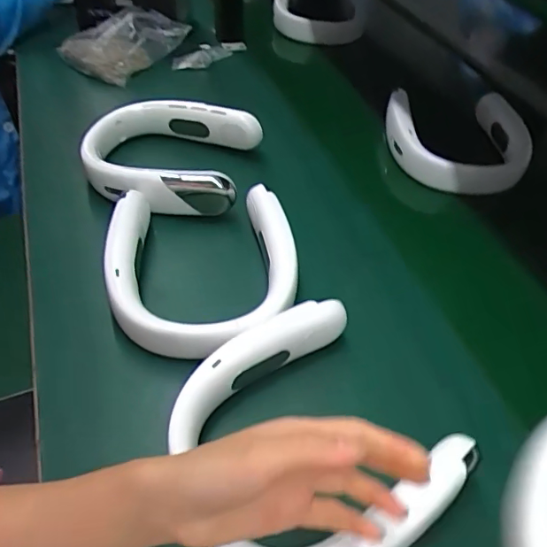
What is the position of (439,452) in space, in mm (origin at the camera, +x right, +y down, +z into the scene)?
(119, 128, 360)

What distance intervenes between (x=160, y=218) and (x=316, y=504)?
0.38m

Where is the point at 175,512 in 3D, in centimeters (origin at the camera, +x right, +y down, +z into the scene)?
(-5.2, 12.7, 26.8)

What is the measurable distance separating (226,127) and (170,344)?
0.33 metres

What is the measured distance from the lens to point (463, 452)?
36.0 centimetres

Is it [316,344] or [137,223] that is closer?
[316,344]

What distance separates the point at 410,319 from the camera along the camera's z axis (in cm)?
52.3

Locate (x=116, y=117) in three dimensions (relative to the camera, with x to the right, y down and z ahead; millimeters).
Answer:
(-203, -201, 647)

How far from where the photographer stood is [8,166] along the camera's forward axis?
0.98 m

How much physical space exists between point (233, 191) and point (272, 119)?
0.724 feet

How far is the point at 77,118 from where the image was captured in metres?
0.70

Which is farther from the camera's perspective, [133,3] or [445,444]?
[133,3]

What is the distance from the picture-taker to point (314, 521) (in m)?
0.30

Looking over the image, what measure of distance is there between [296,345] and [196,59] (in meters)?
0.58

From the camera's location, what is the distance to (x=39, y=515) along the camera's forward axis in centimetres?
30.5

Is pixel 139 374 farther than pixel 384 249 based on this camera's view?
No

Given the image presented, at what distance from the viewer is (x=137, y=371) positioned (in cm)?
45.0

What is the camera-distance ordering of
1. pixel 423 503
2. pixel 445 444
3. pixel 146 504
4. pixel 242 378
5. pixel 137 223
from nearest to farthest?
pixel 146 504 < pixel 423 503 < pixel 445 444 < pixel 242 378 < pixel 137 223

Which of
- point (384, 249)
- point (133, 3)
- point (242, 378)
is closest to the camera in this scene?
point (242, 378)

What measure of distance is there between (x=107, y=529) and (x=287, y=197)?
0.45 meters

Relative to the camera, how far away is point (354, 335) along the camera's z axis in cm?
50.6

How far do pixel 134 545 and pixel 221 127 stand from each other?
0.51 metres

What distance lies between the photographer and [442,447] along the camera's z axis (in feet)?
1.20
